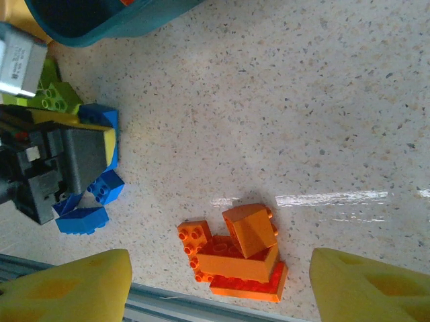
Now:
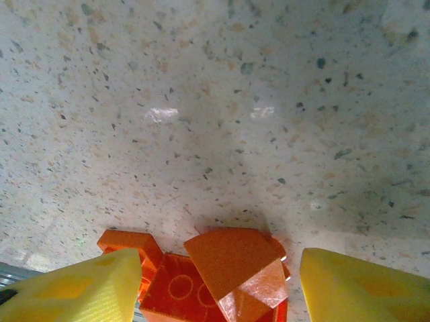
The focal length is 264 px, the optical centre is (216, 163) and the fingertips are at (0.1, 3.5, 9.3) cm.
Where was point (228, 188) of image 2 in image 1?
[241, 178]
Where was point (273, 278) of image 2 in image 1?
[264, 223]
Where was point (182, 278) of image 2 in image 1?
[221, 245]
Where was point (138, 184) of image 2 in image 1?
[202, 184]
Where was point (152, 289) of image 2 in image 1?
[204, 247]
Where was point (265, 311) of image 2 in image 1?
[263, 247]
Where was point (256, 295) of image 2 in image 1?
[255, 231]
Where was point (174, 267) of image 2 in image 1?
[217, 241]
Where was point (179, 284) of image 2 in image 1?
[219, 246]
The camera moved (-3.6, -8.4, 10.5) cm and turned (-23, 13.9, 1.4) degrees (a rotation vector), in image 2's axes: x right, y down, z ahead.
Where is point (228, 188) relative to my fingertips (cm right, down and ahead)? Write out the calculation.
In image 1: (241, 178)
Lens distortion: small
Without the rotation = (241, 178) rotated by (23, -13.9, -1.4) degrees = (174, 68)
Parallax in y = 68 - 188 = -120 px
Pixels from centre = 68 - 163 = -95 px
Depth = (focal length * move down - pixels from centre * move ahead) / parallax = (264 * (-8.4) - (-95) * 10.5) / (-120) = (-2217.6 - (-997.5)) / (-120) = -1220.1 / (-120) = 10.2 cm
Right of the camera = (x - centre x) * depth / focal length = (228 - 216) * 10.2 / 264 = 0.5 cm
Down from the camera = (y - centre y) * depth / focal length = (188 - 163) * 10.2 / 264 = 1.0 cm
Offset = (right, down, depth) - fingertips = (0.5, 1.0, 10.2) - (0.1, 3.5, 9.3) = (0.4, -2.5, 0.9) cm
If I closed now, would that point be between the fingertips? no
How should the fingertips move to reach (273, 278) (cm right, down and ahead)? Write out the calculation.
In image 1: (264, 223)
Lens distortion: small
Without the rotation = (264, 223) rotated by (23, -13.9, -1.4) degrees = (199, 115)
Parallax in y = 115 - 278 = -163 px
Pixels from centre = 115 - 163 = -48 px
Depth = (focal length * move down - pixels from centre * move ahead) / parallax = (264 * (-8.4) - (-48) * 10.5) / (-163) = (-2217.6 - (-504)) / (-163) = -1713.6 / (-163) = 10.5 cm
Right of the camera = (x - centre x) * depth / focal length = (273 - 216) * 10.5 / 264 = 2.3 cm
Down from the camera = (y - centre y) * depth / focal length = (278 - 163) * 10.5 / 264 = 4.6 cm
Offset = (right, down, depth) - fingertips = (2.3, 4.6, 10.5) - (0.1, 3.5, 9.3) = (2.2, 1.1, 1.2) cm
If I closed now, would that point be between the fingertips? maybe
